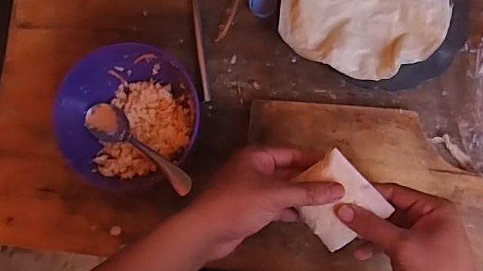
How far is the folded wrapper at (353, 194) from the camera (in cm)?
41.5
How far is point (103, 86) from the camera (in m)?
0.472
